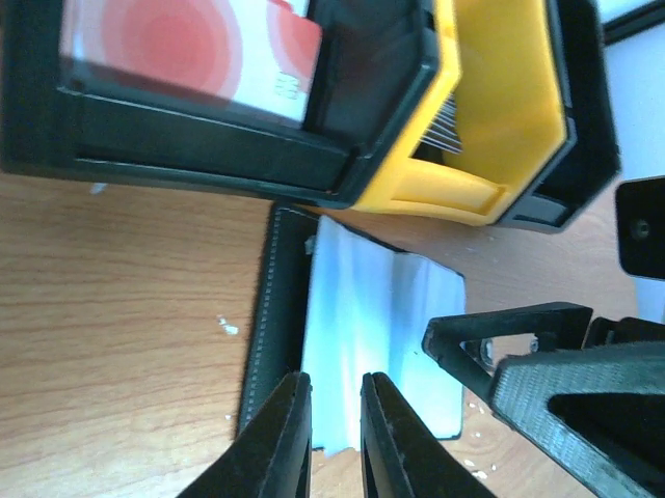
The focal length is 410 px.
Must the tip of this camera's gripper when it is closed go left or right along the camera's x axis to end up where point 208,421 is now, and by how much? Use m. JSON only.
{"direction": "left", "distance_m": 0.047}

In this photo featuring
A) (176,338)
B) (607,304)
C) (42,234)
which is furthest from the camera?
(607,304)

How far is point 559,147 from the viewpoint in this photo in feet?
0.737

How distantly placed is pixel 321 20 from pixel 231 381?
15.8cm

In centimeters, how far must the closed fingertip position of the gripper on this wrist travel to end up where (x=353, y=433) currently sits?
9.3

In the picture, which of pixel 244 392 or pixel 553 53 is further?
pixel 553 53

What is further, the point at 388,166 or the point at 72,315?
the point at 388,166

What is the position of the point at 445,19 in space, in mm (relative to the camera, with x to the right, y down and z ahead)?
(42, -84, 146)

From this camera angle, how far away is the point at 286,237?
18.2cm

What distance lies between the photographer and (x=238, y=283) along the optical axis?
16.7 centimetres

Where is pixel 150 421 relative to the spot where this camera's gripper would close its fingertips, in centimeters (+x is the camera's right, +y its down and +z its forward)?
(-6.3, 2.4, 4.3)

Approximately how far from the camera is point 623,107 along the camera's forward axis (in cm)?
66.8

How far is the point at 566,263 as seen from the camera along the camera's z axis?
1.373ft

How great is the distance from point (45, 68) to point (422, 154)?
0.184 meters

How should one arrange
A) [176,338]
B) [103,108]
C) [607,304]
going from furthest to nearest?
[607,304], [176,338], [103,108]

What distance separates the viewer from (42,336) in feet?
0.398

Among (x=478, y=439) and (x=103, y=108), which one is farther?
(x=478, y=439)

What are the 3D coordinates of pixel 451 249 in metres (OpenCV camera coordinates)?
(0.083, 0.000, 0.276)

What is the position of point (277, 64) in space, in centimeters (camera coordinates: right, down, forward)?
(-2.0, -7.4, 16.0)

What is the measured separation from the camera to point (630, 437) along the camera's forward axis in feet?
0.502

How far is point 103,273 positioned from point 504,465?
293 millimetres

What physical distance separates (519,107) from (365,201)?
0.127 metres

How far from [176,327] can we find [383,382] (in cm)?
9.2

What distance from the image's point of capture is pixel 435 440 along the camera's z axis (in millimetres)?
62

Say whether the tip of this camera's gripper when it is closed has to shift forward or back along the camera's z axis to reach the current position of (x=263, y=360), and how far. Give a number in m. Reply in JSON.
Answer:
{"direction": "forward", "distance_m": 0.071}

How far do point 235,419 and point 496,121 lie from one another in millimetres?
215

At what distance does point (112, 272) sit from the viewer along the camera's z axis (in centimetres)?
13.6
